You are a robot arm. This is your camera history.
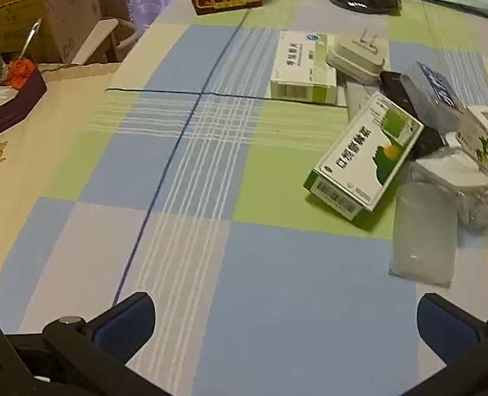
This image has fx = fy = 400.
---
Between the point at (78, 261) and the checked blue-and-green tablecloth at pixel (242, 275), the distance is 13.6 centimetres.
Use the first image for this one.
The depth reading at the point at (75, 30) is 115.1 centimetres.
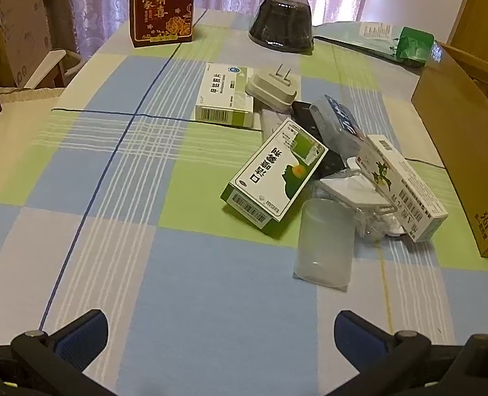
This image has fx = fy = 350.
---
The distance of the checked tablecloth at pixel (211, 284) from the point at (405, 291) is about 18.3 centimetres.
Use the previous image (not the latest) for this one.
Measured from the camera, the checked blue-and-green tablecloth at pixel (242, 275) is 29.2 centimetres away.
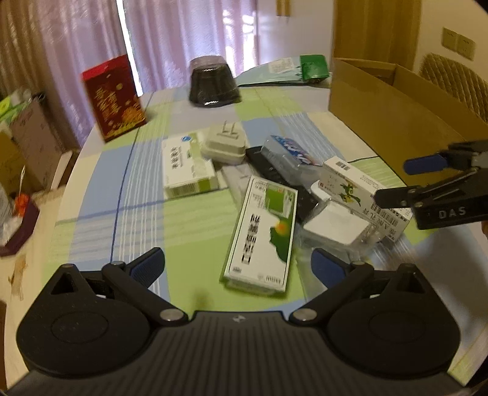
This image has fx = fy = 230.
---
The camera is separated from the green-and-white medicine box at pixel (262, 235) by 20.6 centimetres.
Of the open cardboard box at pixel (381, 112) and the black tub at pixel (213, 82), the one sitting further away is the black tub.
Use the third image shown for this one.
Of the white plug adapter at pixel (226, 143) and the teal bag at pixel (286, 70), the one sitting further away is the teal bag.
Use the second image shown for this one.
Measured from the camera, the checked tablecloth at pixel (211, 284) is 27.7 centimetres away.
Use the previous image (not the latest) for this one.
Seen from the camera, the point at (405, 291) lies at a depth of 29.6 centimetres.
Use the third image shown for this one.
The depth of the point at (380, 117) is 31.4 centimetres.
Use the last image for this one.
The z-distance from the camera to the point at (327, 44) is 63.7 centimetres.
